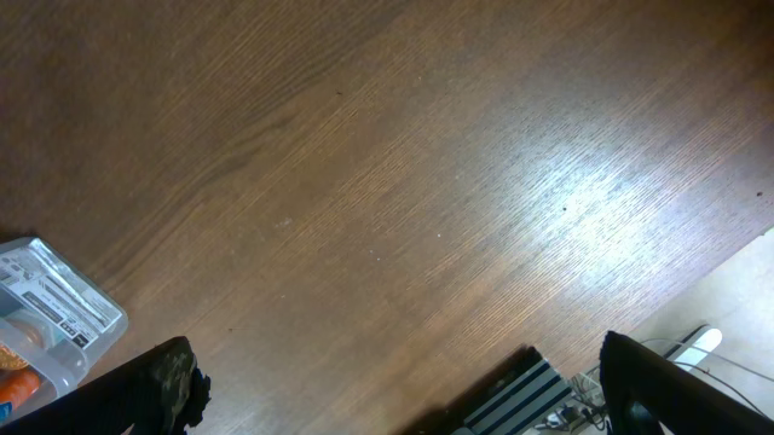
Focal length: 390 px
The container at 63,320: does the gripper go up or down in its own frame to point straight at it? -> It's down.
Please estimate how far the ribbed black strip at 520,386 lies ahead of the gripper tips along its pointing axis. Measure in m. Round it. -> Something like 0.22 meters.
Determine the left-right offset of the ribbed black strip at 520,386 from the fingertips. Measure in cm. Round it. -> My estimate is 14 centimeters to the right.
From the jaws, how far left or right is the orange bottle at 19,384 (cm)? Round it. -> That's 33 centimeters to the left.
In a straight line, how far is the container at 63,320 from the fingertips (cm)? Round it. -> Estimated at 31 centimeters.
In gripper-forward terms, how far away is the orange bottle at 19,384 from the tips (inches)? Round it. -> Looks like 7 inches.
